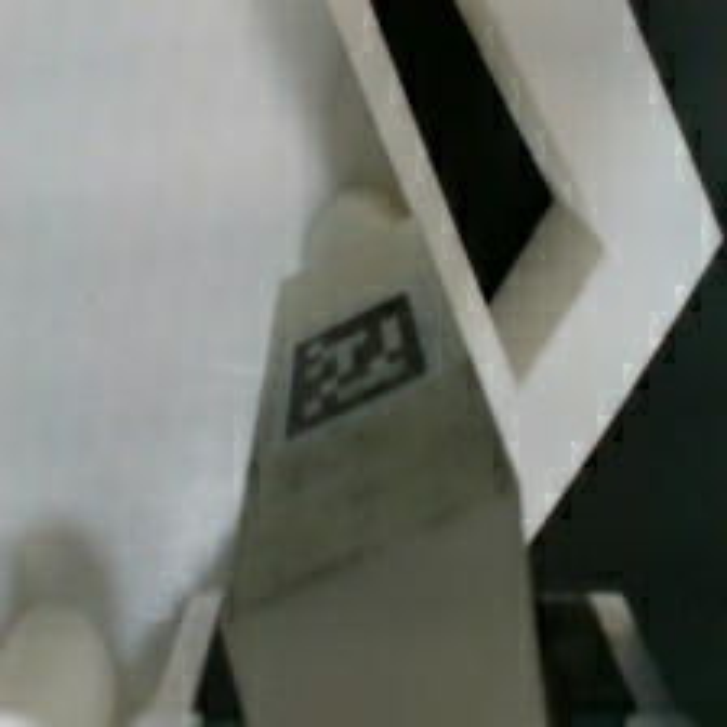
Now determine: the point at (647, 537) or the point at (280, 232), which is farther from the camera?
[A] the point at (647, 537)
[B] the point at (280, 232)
A
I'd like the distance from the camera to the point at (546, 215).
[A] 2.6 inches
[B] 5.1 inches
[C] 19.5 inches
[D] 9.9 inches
B
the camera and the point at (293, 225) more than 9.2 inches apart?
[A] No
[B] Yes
A
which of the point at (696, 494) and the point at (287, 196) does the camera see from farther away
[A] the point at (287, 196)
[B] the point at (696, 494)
B
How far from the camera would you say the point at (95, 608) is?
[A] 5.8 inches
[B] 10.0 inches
A
